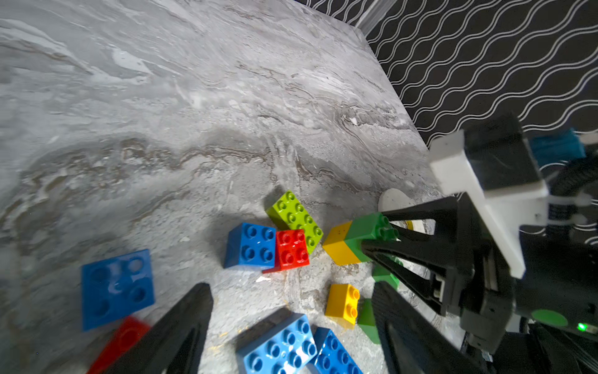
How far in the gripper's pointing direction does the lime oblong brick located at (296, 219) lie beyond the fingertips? The gripper's remaining advance to be level with the lime oblong brick located at (296, 219) is 4.7 inches.
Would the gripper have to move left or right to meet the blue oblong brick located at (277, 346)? Horizontally, the blue oblong brick located at (277, 346) is offset from the gripper to the left.
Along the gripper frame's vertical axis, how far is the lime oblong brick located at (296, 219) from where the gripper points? The up/down offset of the lime oblong brick located at (296, 219) from the tool axis, in the gripper's frame, is 2.1 inches down.
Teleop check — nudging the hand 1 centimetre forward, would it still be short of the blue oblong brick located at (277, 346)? Yes
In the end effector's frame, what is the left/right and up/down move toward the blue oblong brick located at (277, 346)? The alignment correction needed for the blue oblong brick located at (277, 346) in the gripper's frame is 0.5 inches left and 4.0 inches down.
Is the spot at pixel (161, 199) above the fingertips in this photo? Yes.
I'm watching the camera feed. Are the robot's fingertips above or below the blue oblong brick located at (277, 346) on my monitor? The robot's fingertips appear above the blue oblong brick located at (277, 346) in the shot.
